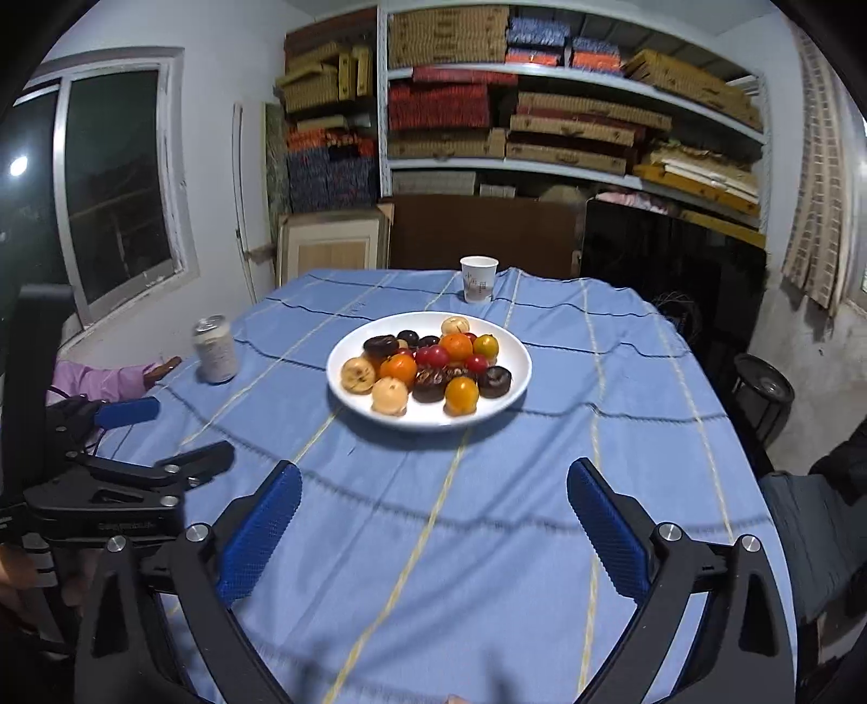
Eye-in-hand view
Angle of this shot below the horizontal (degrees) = 31
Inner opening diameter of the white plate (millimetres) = 245
